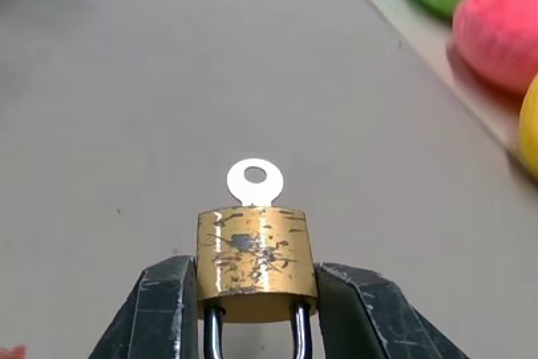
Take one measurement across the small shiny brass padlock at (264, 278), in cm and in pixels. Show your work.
Actual span ~ 2.3 cm
Edges: (198, 283), (314, 276)
Apparent span = sqrt((314 - 198)**2 + (283 - 276)**2) = 116 px
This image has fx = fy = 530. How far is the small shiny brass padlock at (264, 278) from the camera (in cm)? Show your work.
Distance = focal length * actual span / apparent span = 530 * 2.3 / 116 = 10.5 cm
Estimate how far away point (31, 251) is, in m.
0.147
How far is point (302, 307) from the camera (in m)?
0.103
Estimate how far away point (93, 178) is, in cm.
17.1
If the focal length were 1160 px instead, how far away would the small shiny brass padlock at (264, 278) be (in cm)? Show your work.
Distance = focal length * actual span / apparent span = 1160 * 2.3 / 116 = 23.0 cm
